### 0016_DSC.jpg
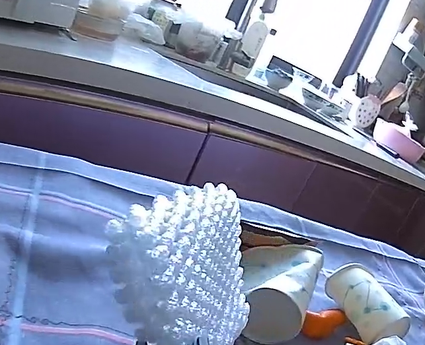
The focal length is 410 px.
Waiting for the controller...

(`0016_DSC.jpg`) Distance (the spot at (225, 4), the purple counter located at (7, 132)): 108.6cm
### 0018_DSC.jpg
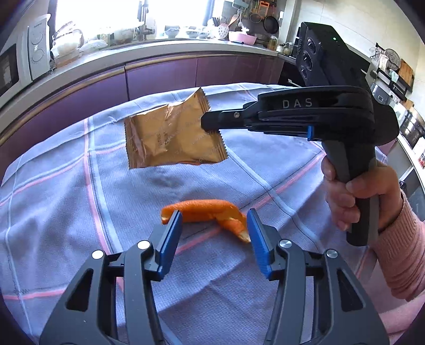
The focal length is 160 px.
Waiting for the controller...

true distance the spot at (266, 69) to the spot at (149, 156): 149.9cm
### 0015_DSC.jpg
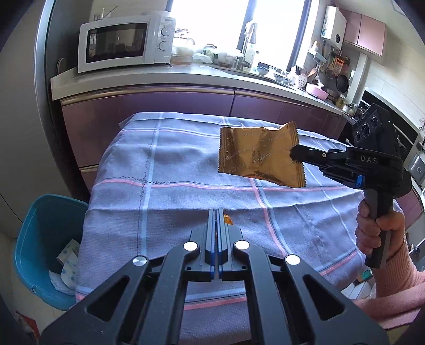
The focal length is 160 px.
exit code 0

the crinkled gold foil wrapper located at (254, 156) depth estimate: 19.7cm
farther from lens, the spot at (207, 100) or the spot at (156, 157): the spot at (207, 100)
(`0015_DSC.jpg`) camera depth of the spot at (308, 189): 28.0cm
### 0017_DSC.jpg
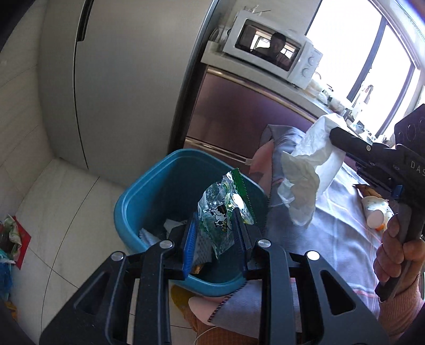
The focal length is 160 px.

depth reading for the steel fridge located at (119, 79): 45.6cm
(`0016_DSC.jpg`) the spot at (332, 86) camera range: 186.1cm
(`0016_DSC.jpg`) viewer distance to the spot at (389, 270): 57.2cm
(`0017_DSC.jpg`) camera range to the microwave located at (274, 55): 58.4cm
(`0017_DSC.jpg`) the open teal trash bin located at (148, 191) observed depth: 23.7cm
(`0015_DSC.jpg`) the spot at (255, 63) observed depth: 113.4cm
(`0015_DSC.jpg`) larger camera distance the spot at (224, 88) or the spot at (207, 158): the spot at (224, 88)
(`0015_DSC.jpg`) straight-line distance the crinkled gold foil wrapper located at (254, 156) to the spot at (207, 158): 10.3cm
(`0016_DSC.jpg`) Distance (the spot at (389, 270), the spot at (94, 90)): 54.7cm
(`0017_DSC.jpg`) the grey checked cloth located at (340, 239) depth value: 17.9cm
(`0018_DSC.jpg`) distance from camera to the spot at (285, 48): 131.6cm
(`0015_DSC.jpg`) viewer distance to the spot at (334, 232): 21.1cm
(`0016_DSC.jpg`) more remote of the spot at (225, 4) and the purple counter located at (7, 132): the spot at (225, 4)
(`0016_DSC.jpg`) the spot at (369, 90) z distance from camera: 179.5cm
